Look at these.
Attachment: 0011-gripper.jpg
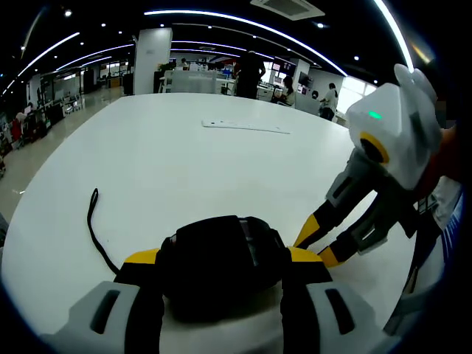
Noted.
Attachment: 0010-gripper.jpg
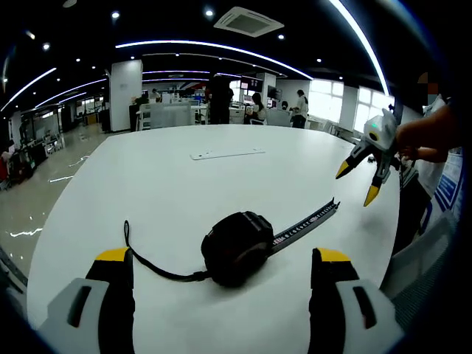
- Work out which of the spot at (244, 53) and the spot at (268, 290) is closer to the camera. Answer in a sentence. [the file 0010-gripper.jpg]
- Checking the spot at (244, 53) against the spot at (268, 290), the one with less depth is the spot at (268, 290).
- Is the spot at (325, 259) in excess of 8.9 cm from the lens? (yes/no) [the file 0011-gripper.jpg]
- yes
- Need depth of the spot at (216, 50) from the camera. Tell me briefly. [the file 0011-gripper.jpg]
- The spot at (216, 50) is at a depth of 476.3 cm.
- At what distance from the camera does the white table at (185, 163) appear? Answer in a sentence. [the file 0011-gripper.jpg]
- In camera coordinates, the white table at (185, 163) has a depth of 25.4 cm.
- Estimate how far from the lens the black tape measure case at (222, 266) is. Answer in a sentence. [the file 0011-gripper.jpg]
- The black tape measure case at (222, 266) is at a depth of 6.6 cm.
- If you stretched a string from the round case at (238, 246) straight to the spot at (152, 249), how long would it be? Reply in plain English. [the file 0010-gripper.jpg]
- Straight-line distance, the round case at (238, 246) to the spot at (152, 249): 14.1 cm.
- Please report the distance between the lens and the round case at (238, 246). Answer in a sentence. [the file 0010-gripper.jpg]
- Seen from the camera, the round case at (238, 246) lies at a depth of 13.9 cm.
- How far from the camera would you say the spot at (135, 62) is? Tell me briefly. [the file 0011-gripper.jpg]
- The spot at (135, 62) sits 321.5 cm from the camera.
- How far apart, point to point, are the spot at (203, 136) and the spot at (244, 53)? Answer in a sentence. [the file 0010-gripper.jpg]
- A straight line from the spot at (203, 136) to the spot at (244, 53) would be 516.9 cm long.
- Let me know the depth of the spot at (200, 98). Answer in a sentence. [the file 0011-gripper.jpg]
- The estimated depth of the spot at (200, 98) from the camera is 71.9 cm.
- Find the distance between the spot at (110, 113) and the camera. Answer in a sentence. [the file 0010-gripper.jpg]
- The distance from the camera to the spot at (110, 113) is 365.8 cm.
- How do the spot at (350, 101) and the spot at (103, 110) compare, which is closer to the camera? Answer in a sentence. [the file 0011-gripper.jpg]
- Of the spot at (350, 101) and the spot at (103, 110), the camera is closer to the spot at (103, 110).
